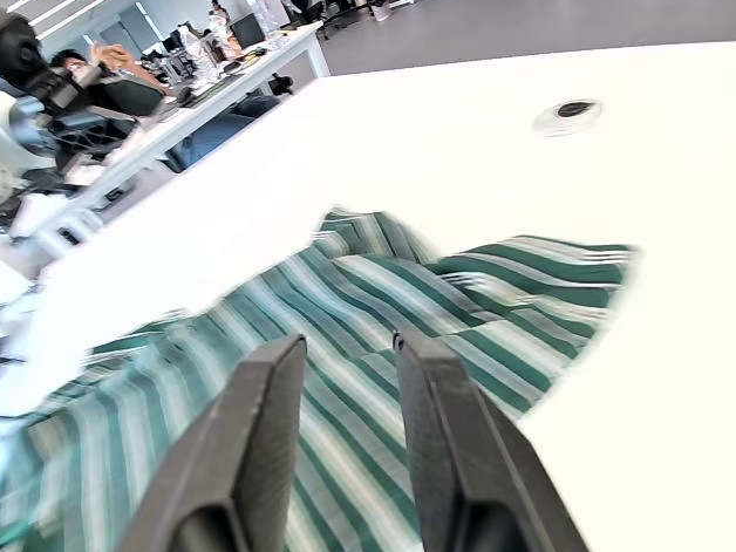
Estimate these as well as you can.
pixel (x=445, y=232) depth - 30.1 cm.
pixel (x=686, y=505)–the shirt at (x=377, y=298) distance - 19.0 cm.
